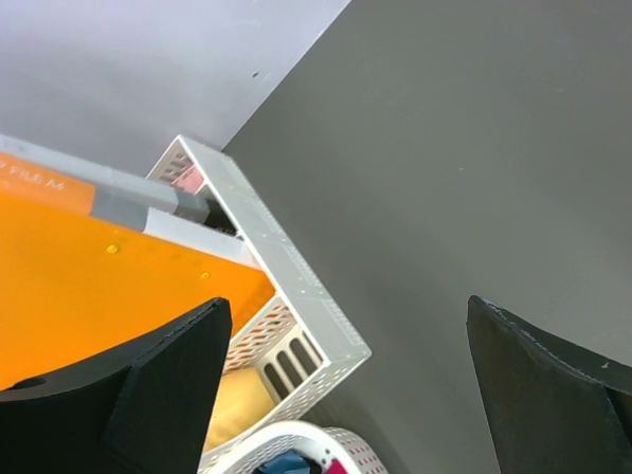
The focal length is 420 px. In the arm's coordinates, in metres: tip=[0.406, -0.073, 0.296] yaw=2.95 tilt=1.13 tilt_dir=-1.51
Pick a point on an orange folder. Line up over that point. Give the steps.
Orange folder: pixel (88, 283)
Going straight down, the gripper lands at: (491, 326)
Offset right in the picture ≈ -0.268 m
Offset up in the picture ≈ 0.033 m
Picture right, in the arm's axes = (cos(yaw), sin(yaw)) = (cos(2.95), sin(2.95)) = (-0.982, 0.190)
Picture up, in the arm's axes = (-sin(yaw), cos(yaw)) = (-0.190, -0.982)
Move = offset right * picture right + offset up * picture up = -0.268 * (-0.982, 0.190) + 0.033 * (-0.190, -0.982) = (0.257, -0.083) m
Goal = tip + move = (0.406, -0.073) + (0.257, -0.083) = (0.663, -0.156) m
Length of the move = sqrt(0.257^2 + (-0.083)^2) = 0.270 m
Lined up before moving (within 0.02 m)? 0.270 >= 0.02, so no
